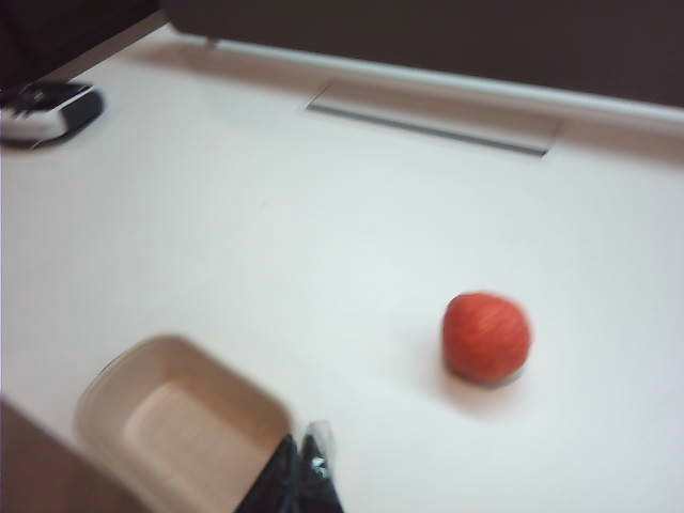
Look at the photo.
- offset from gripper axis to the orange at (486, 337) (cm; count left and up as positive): -11, -17
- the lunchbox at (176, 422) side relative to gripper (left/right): left
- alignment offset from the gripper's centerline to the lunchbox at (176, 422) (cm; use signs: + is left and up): 15, -27
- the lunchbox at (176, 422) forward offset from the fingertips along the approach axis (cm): 22
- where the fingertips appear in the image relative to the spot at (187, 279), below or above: below
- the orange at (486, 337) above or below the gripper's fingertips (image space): above
